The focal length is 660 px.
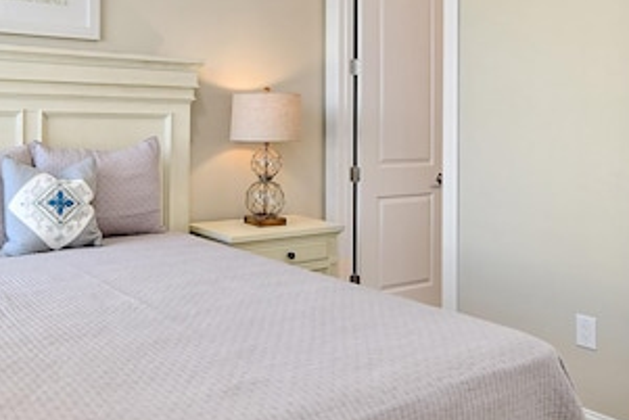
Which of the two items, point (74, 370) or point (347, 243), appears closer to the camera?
point (74, 370)

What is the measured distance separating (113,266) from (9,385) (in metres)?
0.94

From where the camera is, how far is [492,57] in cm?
293

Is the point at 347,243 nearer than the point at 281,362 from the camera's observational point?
No

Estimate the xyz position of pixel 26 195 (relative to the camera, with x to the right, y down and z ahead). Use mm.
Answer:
(-1022, -50, 2217)

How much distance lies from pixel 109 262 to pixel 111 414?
1.12 meters

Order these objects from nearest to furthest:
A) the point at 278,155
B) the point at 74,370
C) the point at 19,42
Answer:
the point at 74,370
the point at 19,42
the point at 278,155

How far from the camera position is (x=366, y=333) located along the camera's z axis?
1.51 m

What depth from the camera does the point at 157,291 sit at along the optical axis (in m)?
1.77

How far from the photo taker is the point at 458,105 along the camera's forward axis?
10.1ft

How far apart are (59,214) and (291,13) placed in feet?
6.15

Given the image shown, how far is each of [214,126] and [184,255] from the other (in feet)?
4.04

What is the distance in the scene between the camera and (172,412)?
3.48 ft

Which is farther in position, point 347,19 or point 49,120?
point 347,19

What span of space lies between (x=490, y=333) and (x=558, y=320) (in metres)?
1.39

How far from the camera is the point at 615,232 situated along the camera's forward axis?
2.61 metres

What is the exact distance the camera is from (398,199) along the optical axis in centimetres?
390

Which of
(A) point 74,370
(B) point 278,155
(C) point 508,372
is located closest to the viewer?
(A) point 74,370

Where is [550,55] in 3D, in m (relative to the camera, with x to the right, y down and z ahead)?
(0.92, -0.63, 2.73)

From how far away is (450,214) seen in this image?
3.18 meters

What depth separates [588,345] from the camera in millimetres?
2732

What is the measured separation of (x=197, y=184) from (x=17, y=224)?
119 centimetres

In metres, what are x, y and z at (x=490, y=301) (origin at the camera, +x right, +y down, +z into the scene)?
(0.74, 0.38, 3.06)
